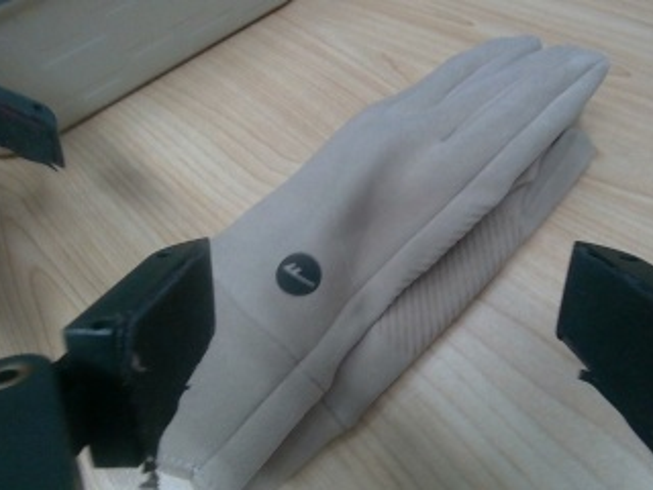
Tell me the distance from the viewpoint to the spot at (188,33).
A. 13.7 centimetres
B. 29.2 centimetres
B
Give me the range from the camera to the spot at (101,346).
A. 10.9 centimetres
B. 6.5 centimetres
B
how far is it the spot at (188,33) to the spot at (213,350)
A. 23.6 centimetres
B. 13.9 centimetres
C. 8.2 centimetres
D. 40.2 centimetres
A
